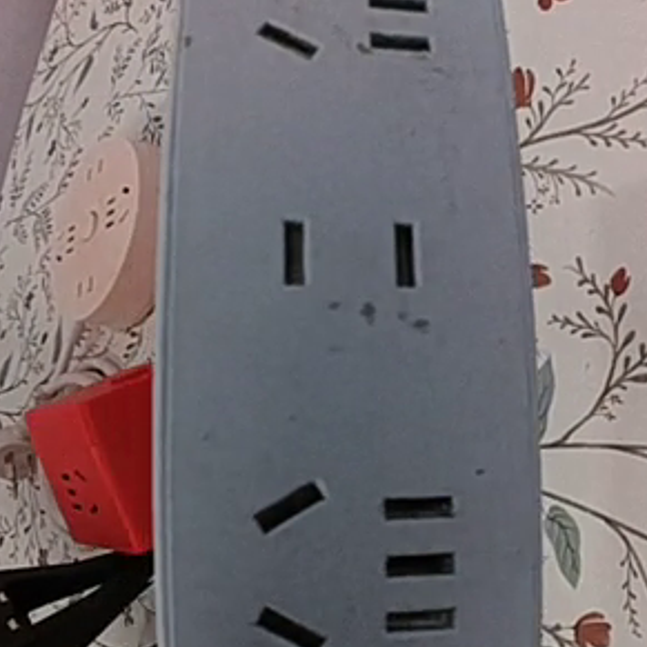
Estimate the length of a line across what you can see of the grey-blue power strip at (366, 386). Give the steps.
True size ~ 4.3 cm
Opposite edges: (158, 386), (532, 386)
Size in pixels = 532 - 158 = 374 px
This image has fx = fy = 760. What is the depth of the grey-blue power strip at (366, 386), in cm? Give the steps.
Distance = focal length * true size / size in pixels = 760 * 4.3 / 374 = 8.7 cm
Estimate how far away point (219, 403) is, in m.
0.083
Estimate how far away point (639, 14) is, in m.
0.201
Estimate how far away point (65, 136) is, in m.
0.493
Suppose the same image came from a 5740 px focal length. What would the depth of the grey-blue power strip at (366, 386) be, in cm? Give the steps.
Distance = focal length * true size / size in pixels = 5740 * 4.3 / 374 = 66.0 cm
